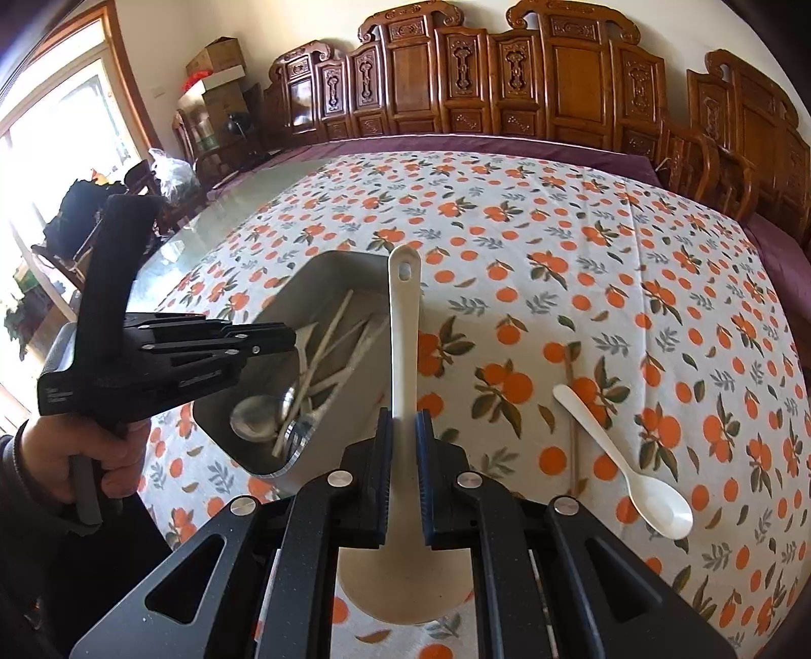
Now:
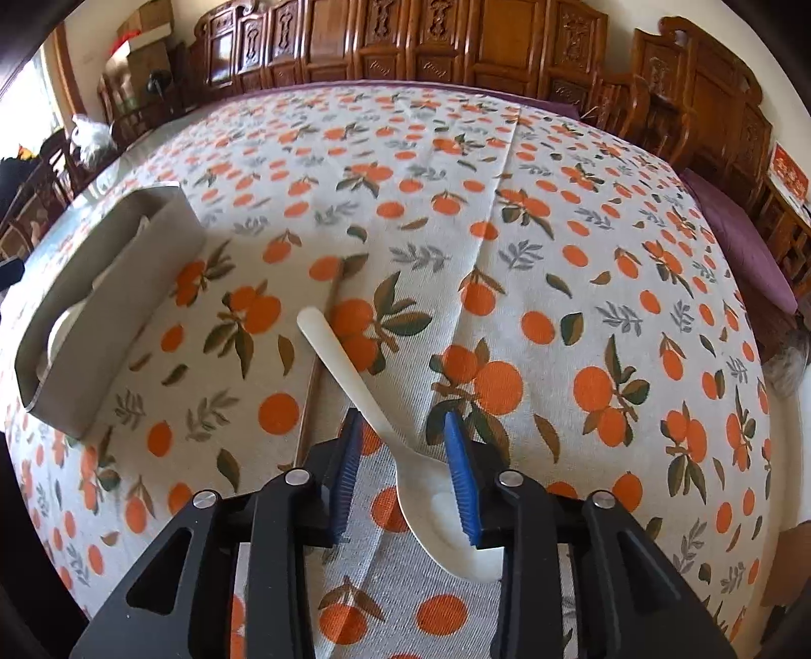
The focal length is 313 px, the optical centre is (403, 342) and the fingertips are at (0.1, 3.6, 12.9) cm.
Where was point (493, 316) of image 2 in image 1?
[661, 386]
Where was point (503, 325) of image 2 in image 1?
[666, 392]
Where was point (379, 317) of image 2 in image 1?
[601, 390]
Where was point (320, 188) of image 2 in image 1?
[516, 275]
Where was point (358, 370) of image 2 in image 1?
[598, 427]
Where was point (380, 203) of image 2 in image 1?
[571, 295]
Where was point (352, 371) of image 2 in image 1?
[597, 428]
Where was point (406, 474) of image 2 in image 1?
[635, 487]
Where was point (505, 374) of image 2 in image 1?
[671, 423]
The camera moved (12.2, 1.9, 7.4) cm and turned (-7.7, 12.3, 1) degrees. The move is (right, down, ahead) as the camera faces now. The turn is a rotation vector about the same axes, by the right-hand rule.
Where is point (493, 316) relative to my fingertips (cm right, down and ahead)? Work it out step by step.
Match in image 1: (661, 386)
Lens distortion: too large to triangulate
Depth by eye ≈ 16.7 cm
Right of the camera ≈ 5.0 cm
Down from the camera ≈ -1.4 cm
Offset = (right, down, depth) - fingertips = (5.0, -1.4, 16.7) - (0.1, 3.6, 12.9) = (4.9, -5.0, 3.8) cm
Would closing now pinch that exact spot? no
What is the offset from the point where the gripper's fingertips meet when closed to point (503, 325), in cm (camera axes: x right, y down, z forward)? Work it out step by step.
Match in image 1: (666, 392)
Lens distortion: too large to triangulate
Depth by eye ≈ 16.4 cm
Right of the camera ≈ 5.4 cm
Down from the camera ≈ -0.9 cm
Offset = (right, down, depth) - fingertips = (5.4, -0.9, 16.4) - (0.1, 3.6, 12.9) = (5.3, -4.5, 3.5) cm
Would closing now pinch that exact spot? no
